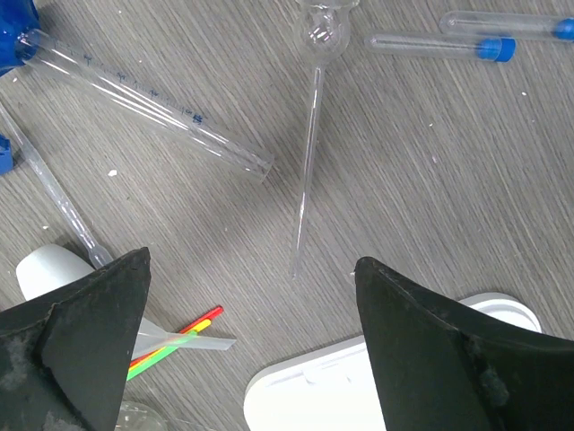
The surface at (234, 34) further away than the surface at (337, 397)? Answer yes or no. no
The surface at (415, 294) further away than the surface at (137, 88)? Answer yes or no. no
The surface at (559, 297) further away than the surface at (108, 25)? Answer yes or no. yes
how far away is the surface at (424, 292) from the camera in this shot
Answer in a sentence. The surface at (424, 292) appears at a camera distance of 4.2 in.
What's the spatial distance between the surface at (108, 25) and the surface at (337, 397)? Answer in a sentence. Between the surface at (108, 25) and the surface at (337, 397), the distance is 11.3 in.
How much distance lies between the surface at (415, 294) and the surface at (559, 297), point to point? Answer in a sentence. From the surface at (415, 294) to the surface at (559, 297) it is 9.5 in.
